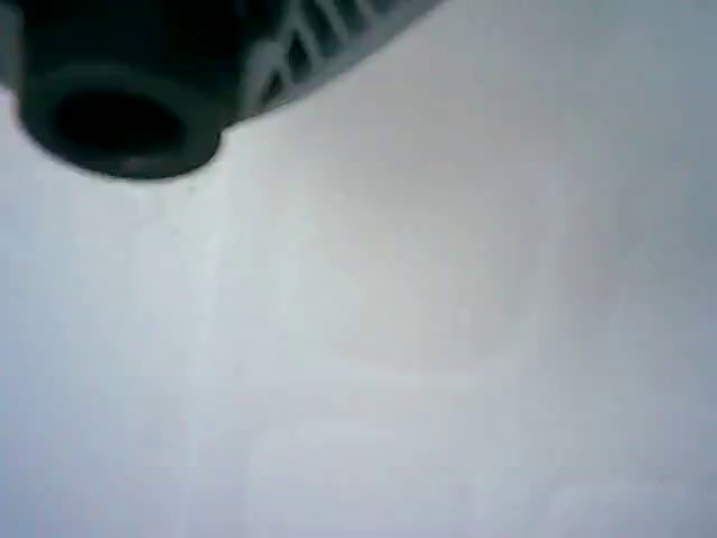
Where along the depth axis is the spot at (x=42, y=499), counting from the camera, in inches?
That's 6.6 inches.
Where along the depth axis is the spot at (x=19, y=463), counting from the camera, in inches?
That's 6.7 inches.
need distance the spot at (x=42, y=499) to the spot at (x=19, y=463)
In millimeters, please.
Estimated: 14 millimeters.
